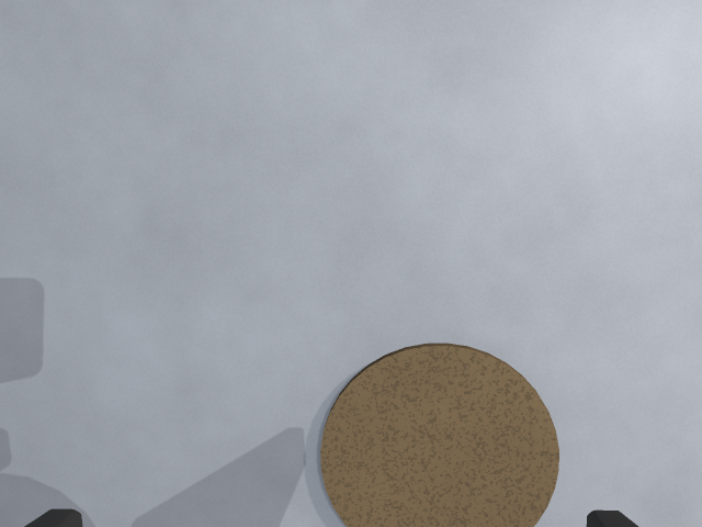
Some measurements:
**Question:** What's the camera depth reading for the coaster near (439,443), in mm?
**Answer:** 270 mm

**Question:** What distance is the surface at (226,52) from the camera at, in mm?
**Answer:** 254 mm

**Question:** Could you estimate how far the surface at (586,406) is from the camera, in mm?
**Answer:** 269 mm

**Question:** Depth reading at the surface at (615,441), in mm?
**Answer:** 270 mm

**Question:** How far is it from the surface at (615,441) over to the coaster near (439,443), in mm?
**Answer:** 71 mm

**Question:** For the log: distance between the surface at (226,52) and the surface at (1,406), in mm?
**Answer:** 174 mm

**Question:** What distance is the surface at (641,143) from the camera at, in mm?
**Answer:** 251 mm

**Question:** What depth does the camera see the surface at (353,221) at, in mm?
**Answer:** 262 mm

